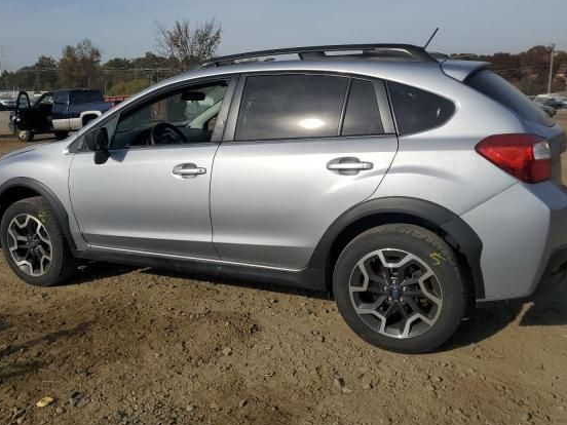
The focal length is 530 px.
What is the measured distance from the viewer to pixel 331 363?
3.08 meters

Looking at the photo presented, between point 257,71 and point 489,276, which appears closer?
point 489,276

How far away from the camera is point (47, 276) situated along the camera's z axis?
166 inches

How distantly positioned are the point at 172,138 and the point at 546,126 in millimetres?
2622

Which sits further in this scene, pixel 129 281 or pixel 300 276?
pixel 129 281

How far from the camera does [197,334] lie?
3478mm

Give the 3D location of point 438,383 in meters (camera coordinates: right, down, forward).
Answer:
(0.83, 0.92, 2.86)

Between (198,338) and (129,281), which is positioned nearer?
(198,338)

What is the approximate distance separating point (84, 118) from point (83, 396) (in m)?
15.6

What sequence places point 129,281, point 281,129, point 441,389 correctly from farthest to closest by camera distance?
point 129,281, point 281,129, point 441,389

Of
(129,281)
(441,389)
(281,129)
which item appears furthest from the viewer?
(129,281)

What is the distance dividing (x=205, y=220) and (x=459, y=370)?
70.8 inches

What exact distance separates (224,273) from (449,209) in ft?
5.12

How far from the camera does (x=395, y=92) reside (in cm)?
310

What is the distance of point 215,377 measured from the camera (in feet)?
9.75

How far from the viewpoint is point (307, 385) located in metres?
2.88

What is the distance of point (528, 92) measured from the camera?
6576cm

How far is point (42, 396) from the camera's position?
2792 millimetres

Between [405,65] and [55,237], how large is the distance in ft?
9.47

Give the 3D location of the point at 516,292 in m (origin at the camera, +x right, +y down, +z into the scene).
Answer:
(1.25, 0.43, 2.88)

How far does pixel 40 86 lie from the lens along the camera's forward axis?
228 ft

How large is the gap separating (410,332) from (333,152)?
3.73ft

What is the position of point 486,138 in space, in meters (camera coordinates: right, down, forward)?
(1.07, -0.39, 2.83)
